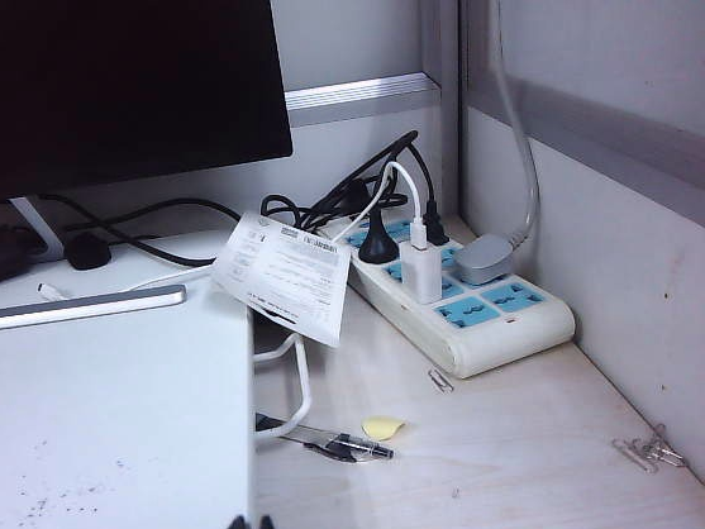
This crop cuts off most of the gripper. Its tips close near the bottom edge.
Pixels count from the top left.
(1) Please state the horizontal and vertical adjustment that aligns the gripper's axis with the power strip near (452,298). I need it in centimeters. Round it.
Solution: Right: 11 centimeters; down: 14 centimeters.
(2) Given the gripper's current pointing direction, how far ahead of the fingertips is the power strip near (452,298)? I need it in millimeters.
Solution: ~311 millimeters.
